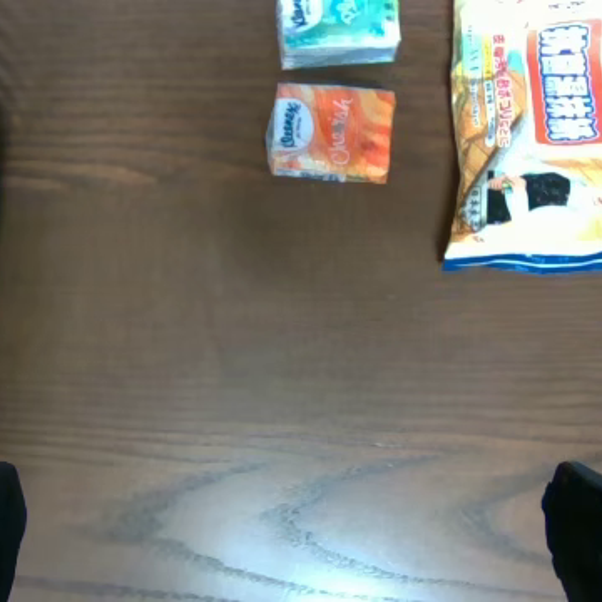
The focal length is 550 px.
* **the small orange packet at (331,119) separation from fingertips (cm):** 27.6
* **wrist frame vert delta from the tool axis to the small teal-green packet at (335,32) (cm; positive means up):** 7.5
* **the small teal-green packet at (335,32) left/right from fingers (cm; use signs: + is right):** 3.5
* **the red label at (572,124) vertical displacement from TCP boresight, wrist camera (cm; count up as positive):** 2.8
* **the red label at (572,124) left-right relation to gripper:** right
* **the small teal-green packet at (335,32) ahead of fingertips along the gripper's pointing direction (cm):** 30.1
